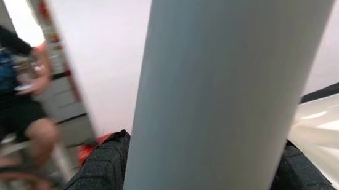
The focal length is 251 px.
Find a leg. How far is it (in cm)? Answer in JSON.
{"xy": [230, 105], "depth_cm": 5.5}
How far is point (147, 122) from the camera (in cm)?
6.1
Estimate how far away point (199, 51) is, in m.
0.055
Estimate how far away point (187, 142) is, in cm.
5.6
